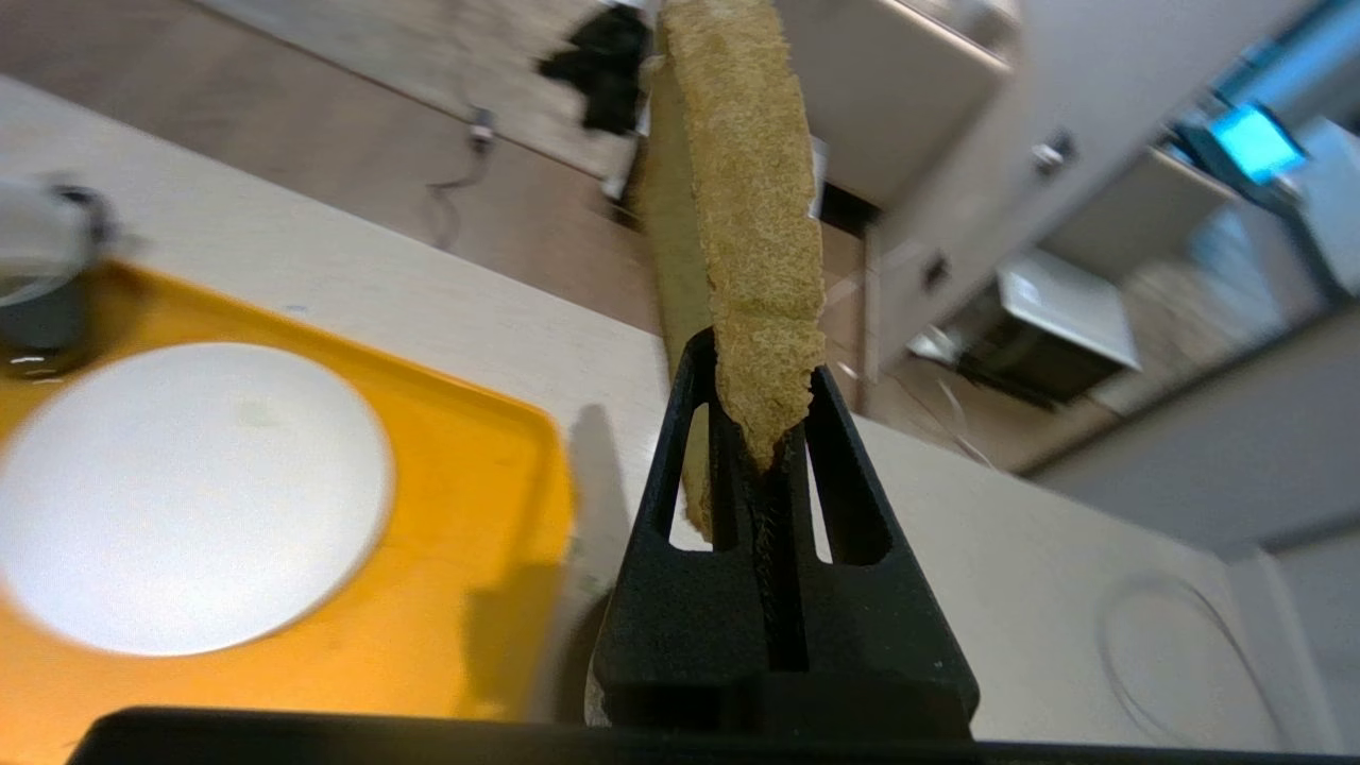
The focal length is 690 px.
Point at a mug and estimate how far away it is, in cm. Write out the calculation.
Location: (54, 216)
Edge pixels: (55, 186), (55, 374)
Size in the image = 374 - 186 = 188 px
Actual size: about 11.5 cm
Distance = focal length * actual size / size in the image = 690 * 11.5 / 188 = 42.2 cm
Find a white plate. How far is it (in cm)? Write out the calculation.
Location: (196, 474)
Edge pixels: (197, 344), (197, 652)
Size in the image = 652 - 344 = 308 px
Actual size: about 19.9 cm
Distance = focal length * actual size / size in the image = 690 * 19.9 / 308 = 44.6 cm
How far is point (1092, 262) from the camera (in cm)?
203.0
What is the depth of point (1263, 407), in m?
0.646
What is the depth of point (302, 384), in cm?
47.4
